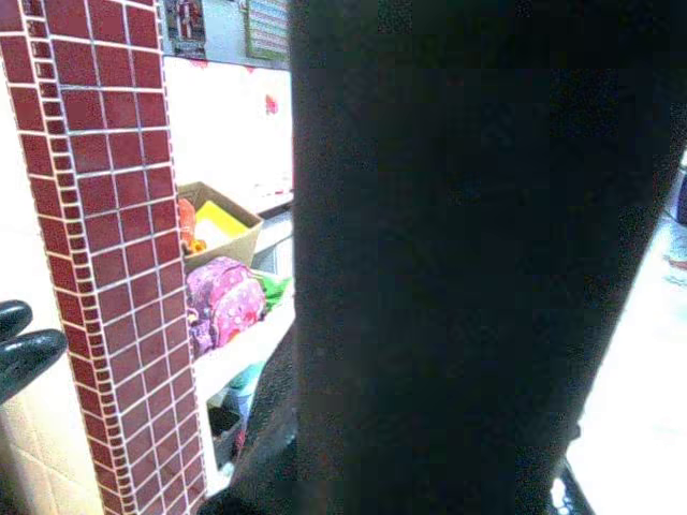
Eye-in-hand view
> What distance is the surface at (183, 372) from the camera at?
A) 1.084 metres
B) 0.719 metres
B) 0.719 metres
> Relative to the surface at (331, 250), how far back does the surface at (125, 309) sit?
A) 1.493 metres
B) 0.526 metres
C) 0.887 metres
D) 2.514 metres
B) 0.526 metres
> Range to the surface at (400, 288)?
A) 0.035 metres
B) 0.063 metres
B) 0.063 metres
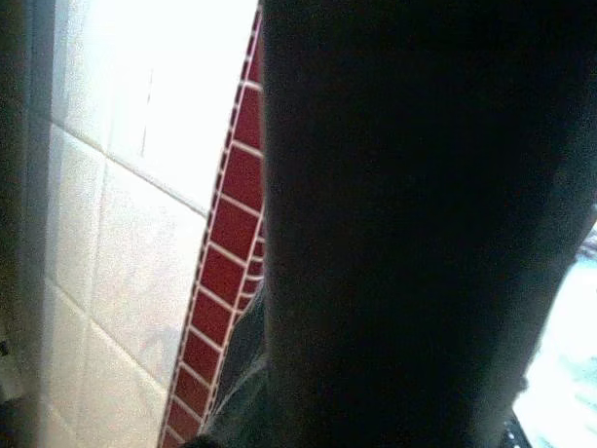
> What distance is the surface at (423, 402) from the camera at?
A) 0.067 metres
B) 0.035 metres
A) 0.067 metres
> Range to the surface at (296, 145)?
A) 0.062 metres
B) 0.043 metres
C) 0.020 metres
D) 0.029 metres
A) 0.062 metres
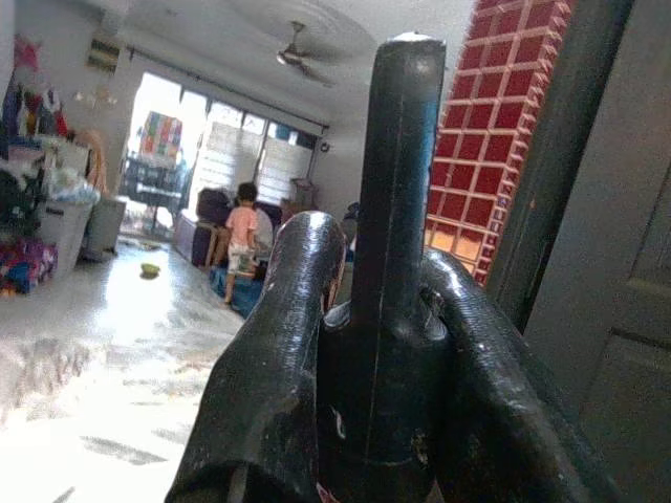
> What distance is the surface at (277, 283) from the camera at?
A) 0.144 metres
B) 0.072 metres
B) 0.072 metres
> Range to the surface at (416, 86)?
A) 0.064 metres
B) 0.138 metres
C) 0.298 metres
A) 0.064 metres
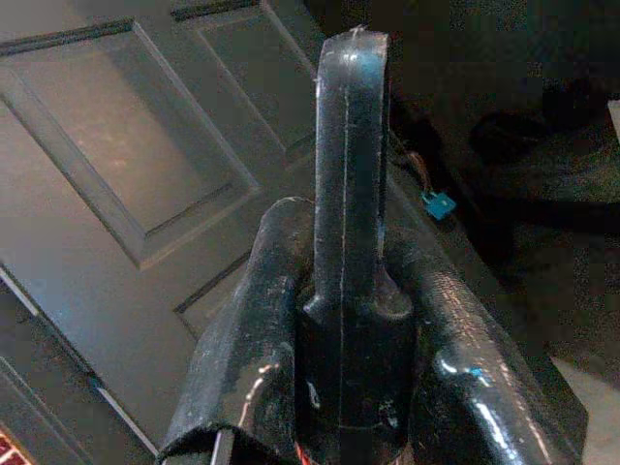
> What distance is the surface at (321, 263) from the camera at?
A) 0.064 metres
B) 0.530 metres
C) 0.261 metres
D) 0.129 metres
A) 0.064 metres
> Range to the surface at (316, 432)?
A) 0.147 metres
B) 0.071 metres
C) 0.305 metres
B) 0.071 metres
